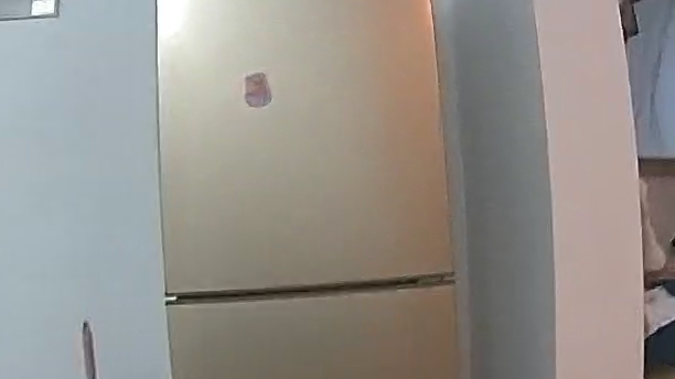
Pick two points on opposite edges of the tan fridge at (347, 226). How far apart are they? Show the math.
Real size ≈ 51.0 cm
Edge pixels: (164, 237), (448, 220)
Apparent size = √((448 - 164)² + (237 - 220)²) = 285 px
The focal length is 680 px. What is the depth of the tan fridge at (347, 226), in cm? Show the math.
Depth = focal length · real size / apparent size = 680 · 51.0 / 285 = 121.7 cm
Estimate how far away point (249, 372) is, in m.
1.151
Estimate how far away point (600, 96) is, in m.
1.398
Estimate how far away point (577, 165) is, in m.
1.379
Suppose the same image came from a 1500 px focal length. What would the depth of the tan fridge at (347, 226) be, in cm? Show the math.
Depth = focal length · real size / apparent size = 1500 · 51.0 / 285 = 268.4 cm
